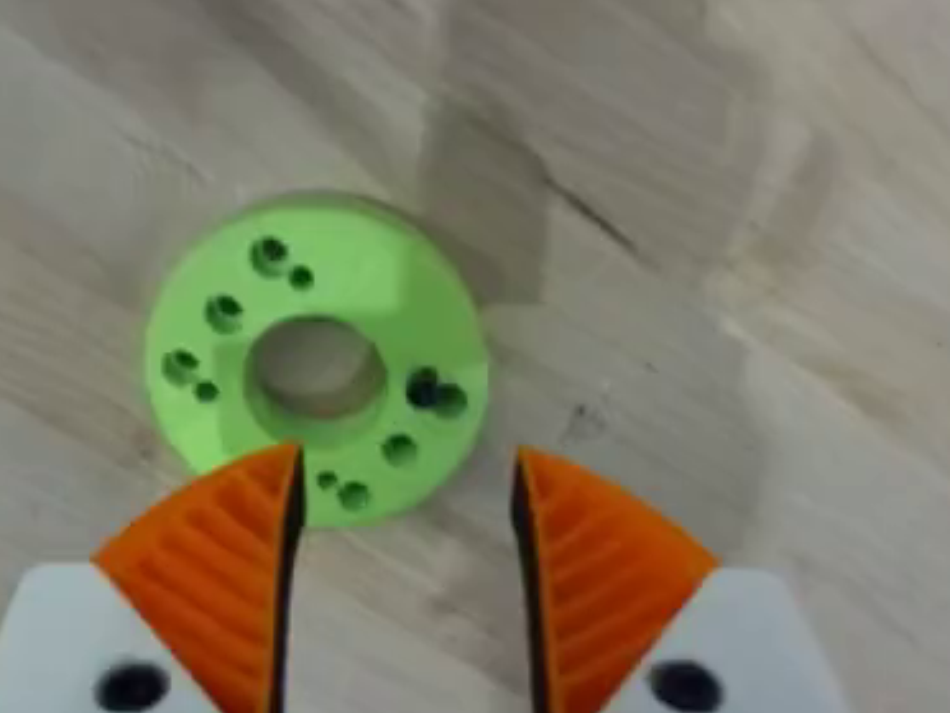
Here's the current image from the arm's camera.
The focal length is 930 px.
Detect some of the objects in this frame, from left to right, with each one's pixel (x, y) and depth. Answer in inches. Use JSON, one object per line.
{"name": "green round disc", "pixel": [353, 261], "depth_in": 8.8}
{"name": "black plastic part", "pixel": [422, 389], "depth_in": 9.5}

